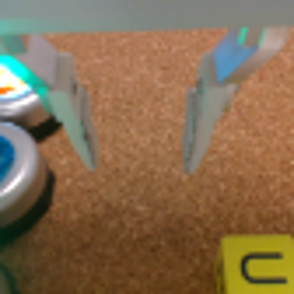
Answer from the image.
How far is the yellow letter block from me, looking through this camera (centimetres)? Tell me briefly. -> Looking through the camera, the yellow letter block is about 18 cm away.
